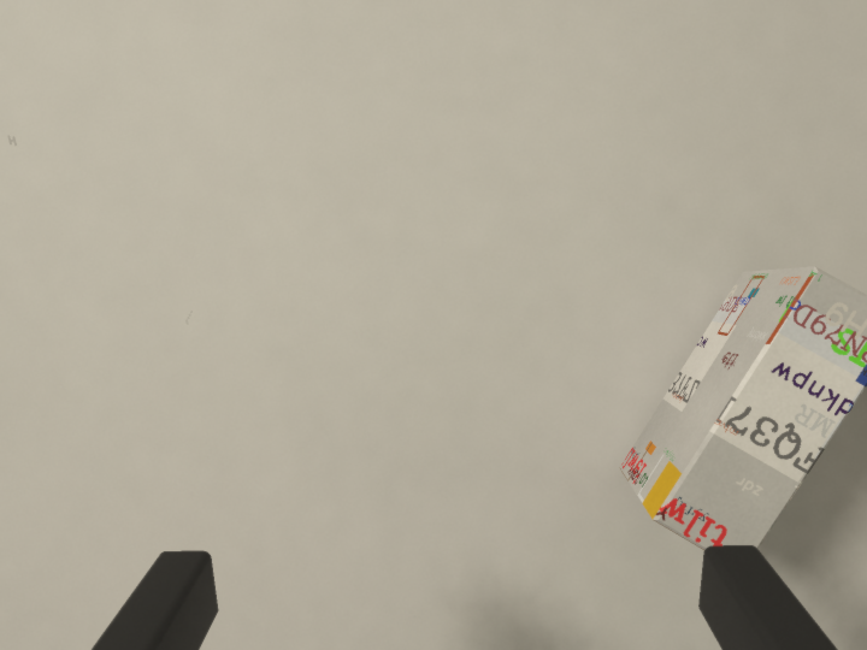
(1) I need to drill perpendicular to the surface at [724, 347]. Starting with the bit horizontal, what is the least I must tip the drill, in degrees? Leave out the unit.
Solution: 0
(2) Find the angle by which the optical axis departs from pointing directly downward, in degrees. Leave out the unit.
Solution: 7
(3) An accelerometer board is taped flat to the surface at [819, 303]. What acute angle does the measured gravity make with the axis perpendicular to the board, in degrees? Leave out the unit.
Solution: 0
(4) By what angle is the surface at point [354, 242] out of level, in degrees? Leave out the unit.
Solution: 0
